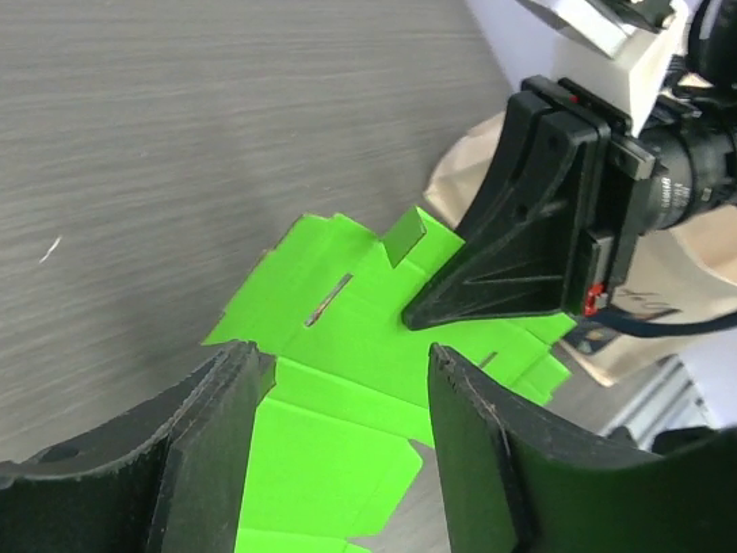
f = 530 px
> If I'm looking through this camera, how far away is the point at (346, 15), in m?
0.652 m from the camera.
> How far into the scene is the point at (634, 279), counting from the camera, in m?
About 0.473 m.
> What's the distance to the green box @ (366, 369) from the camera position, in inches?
The green box @ (366, 369) sits about 11.3 in away.
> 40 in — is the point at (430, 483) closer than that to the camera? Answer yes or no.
yes
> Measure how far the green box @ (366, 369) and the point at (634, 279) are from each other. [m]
I'd say 0.304 m.
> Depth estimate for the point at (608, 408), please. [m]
Estimated at 0.666 m.
